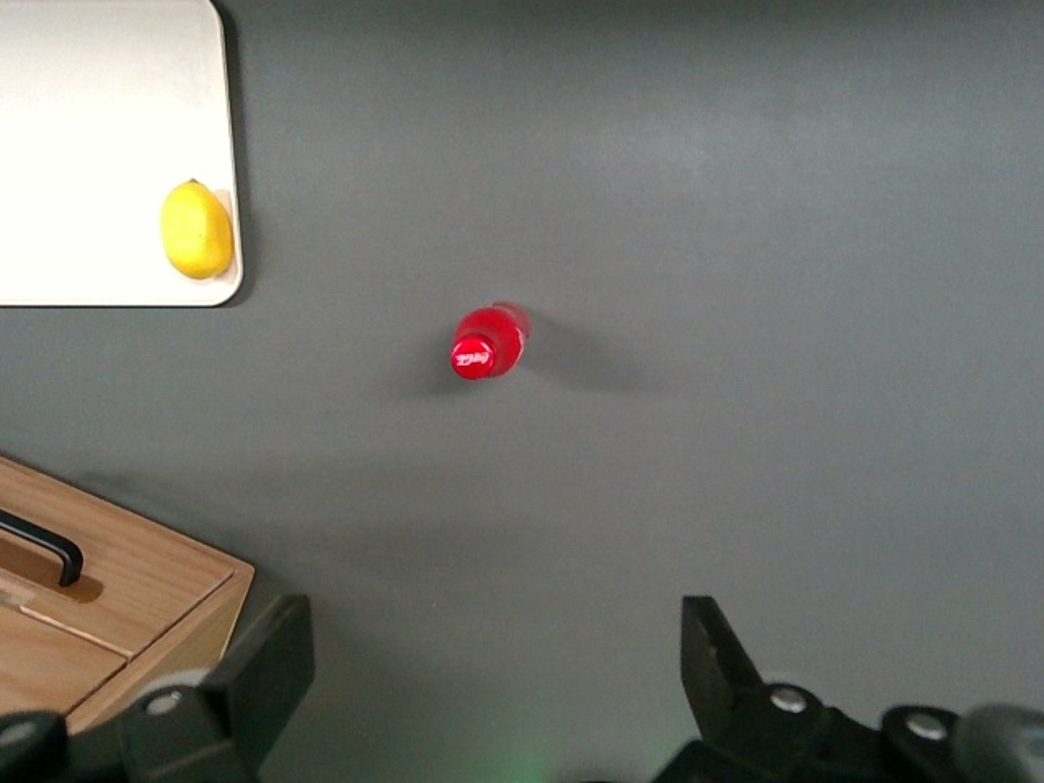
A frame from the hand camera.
If a reach ended at the lemon instead of the black handle, which way must the arm go to fix it, left or right?
Answer: left
After a left-right flip of the picture, where would the black handle sit relative to the lemon: left or right?
Answer: right
